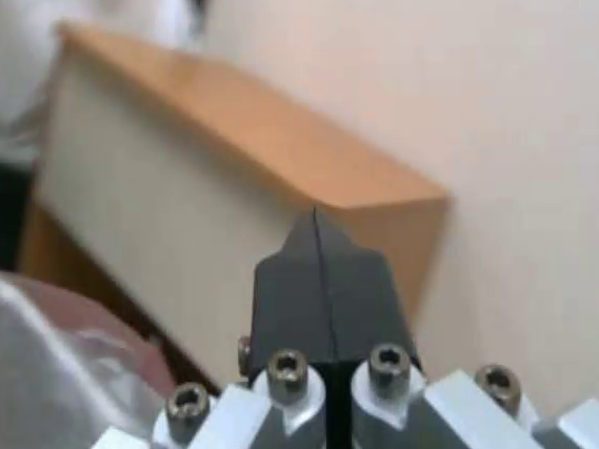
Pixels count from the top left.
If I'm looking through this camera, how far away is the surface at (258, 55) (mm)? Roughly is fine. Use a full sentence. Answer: Relative to the camera, the surface at (258, 55) sits at a depth of 818mm.
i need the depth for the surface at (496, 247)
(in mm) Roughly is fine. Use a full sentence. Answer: Seen from the camera, the surface at (496, 247) lies at a depth of 644mm.
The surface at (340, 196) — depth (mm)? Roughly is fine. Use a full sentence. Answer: The camera is separated from the surface at (340, 196) by 428mm.
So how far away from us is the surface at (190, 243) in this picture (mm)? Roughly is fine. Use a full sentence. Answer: The distance from the camera to the surface at (190, 243) is 471mm.
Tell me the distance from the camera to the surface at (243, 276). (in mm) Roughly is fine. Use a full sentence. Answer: The distance from the camera to the surface at (243, 276) is 442mm.
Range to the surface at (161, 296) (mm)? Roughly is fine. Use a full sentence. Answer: The image puts the surface at (161, 296) at a depth of 496mm.
